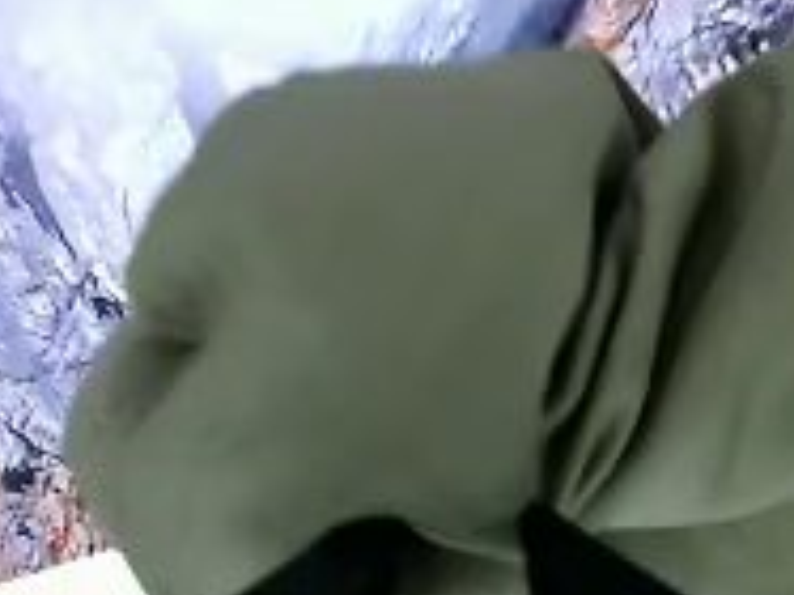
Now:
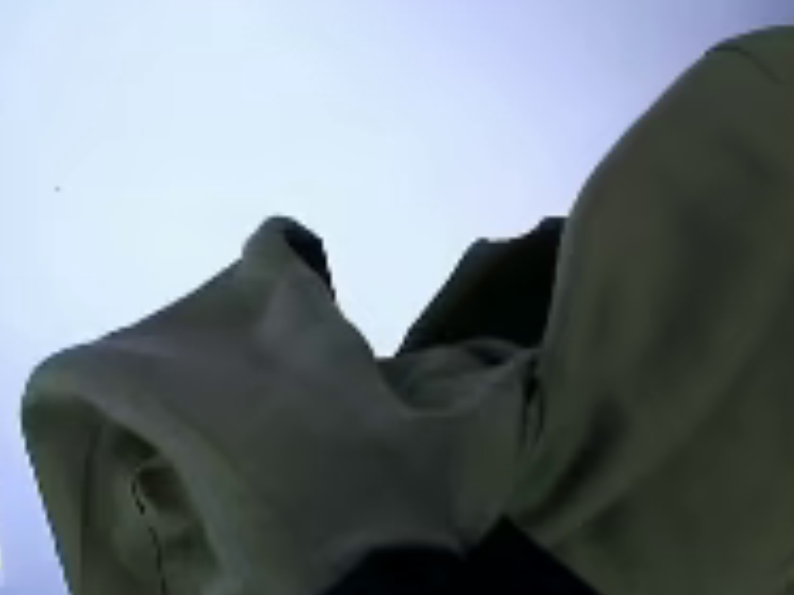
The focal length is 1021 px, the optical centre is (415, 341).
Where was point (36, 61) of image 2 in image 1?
out of view
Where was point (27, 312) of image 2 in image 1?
out of view
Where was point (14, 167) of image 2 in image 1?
out of view
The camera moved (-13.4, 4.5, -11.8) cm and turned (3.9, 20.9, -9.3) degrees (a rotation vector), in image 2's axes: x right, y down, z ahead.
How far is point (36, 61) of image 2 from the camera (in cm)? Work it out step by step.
In image 1: out of view, so can't triangulate
Depth ≈ 36.2 cm
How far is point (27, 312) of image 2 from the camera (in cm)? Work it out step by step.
In image 1: out of view, so can't triangulate
Depth ≈ 37.4 cm
